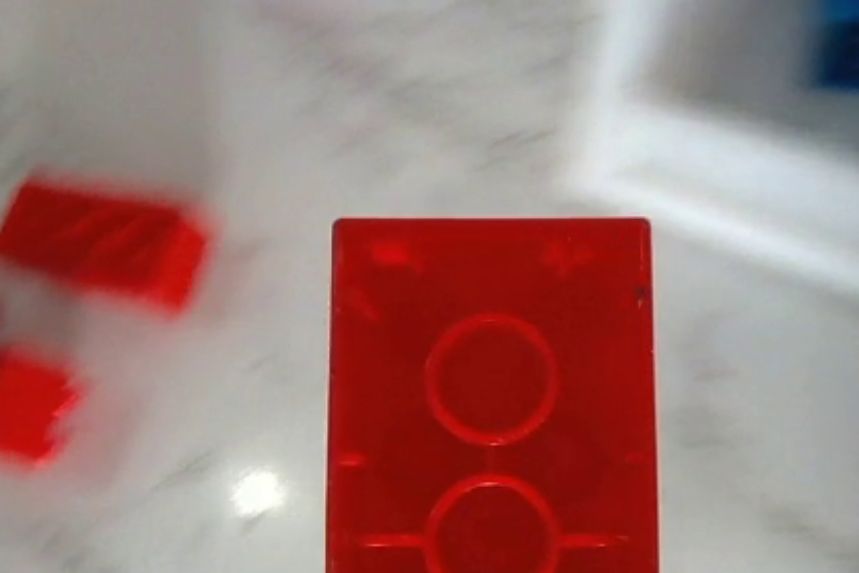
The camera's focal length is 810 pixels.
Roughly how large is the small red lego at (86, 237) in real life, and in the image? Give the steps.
Actual span ≈ 6.8 cm
Opposite edges: (4, 219), (203, 263)
Apparent span = sqrt((203 - 4)^2 + (263 - 219)^2) = 204 px
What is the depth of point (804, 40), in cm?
24.3
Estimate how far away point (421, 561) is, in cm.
7.2
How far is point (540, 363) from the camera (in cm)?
7.6
